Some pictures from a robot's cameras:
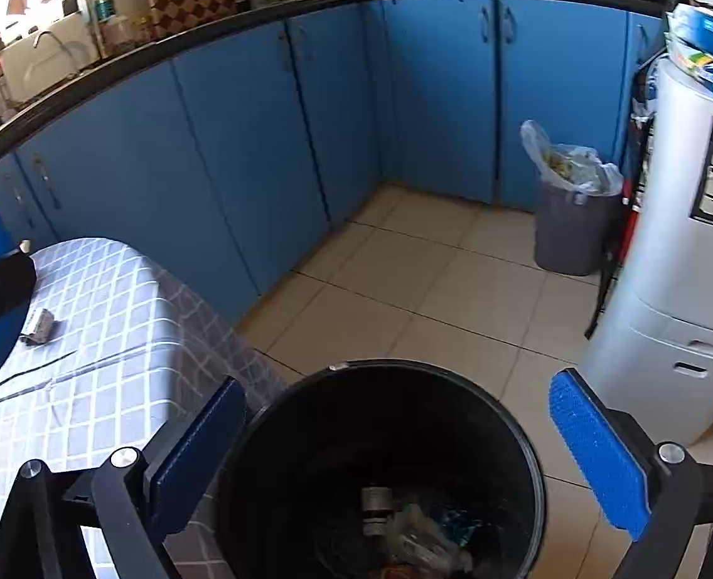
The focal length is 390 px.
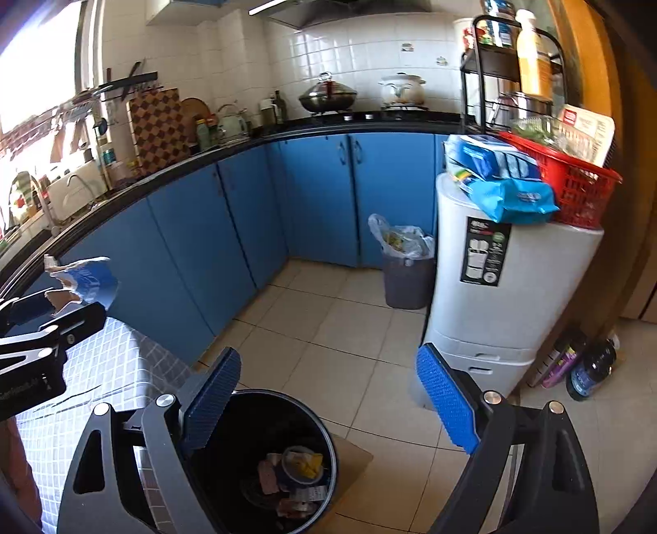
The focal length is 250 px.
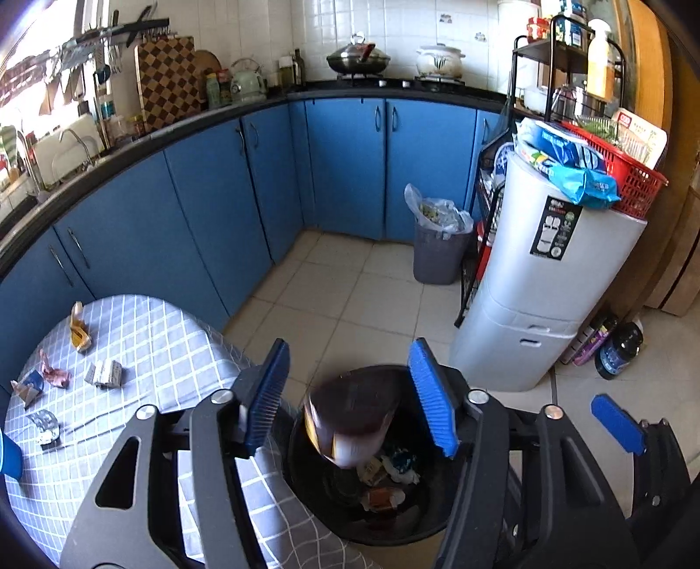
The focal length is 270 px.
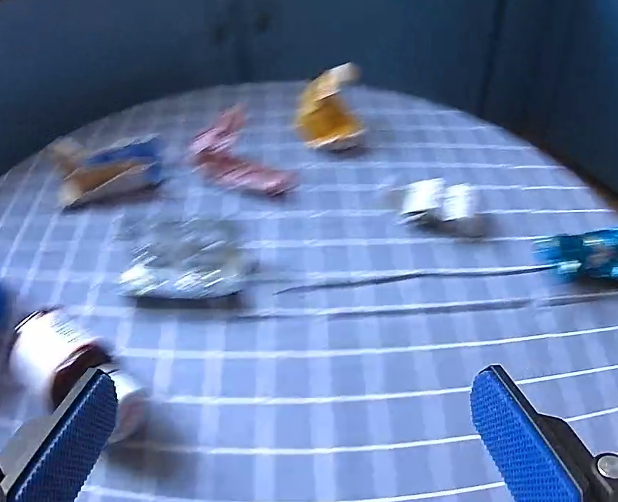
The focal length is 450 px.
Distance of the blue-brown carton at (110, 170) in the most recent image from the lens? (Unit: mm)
around 297 millimeters
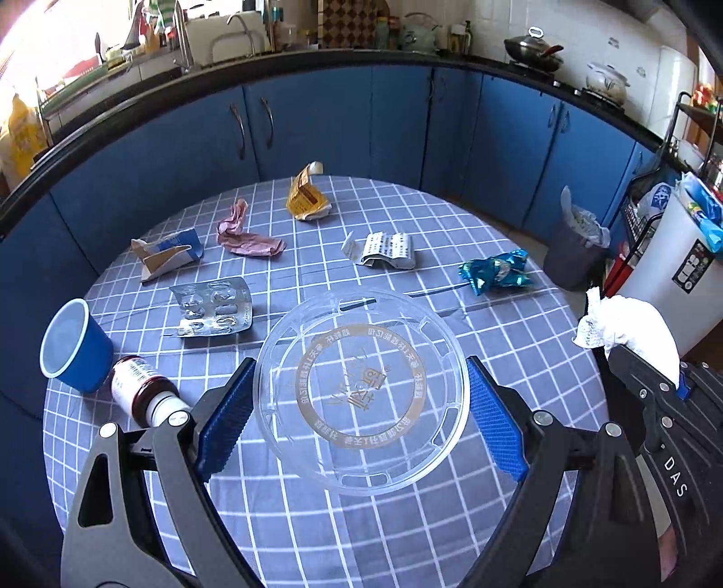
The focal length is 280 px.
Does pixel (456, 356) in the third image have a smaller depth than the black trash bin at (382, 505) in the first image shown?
no
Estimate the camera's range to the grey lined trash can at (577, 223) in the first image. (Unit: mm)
around 890 millimeters
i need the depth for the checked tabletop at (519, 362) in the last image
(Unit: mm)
around 195 millimeters
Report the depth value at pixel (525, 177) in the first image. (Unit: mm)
around 1147 millimeters
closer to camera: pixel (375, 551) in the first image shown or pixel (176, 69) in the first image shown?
pixel (375, 551) in the first image shown
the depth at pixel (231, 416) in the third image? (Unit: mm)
around 69 millimeters
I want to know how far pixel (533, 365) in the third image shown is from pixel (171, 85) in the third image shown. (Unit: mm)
around 1748 millimeters
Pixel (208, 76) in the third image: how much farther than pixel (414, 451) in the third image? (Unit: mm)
around 583 millimeters
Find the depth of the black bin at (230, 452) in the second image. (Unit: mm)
around 356 millimeters
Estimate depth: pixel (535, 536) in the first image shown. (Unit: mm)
around 184 millimeters
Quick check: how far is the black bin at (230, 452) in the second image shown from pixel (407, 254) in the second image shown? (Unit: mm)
around 881 millimeters
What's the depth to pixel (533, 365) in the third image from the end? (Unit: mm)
around 678 millimeters
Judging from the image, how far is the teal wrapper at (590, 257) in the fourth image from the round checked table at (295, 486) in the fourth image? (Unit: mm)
around 212 millimeters
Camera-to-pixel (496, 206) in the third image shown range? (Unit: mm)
around 642 millimeters
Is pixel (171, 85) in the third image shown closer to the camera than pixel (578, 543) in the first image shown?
no
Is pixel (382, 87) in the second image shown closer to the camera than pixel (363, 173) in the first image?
yes
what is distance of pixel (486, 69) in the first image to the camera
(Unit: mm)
around 963 millimeters
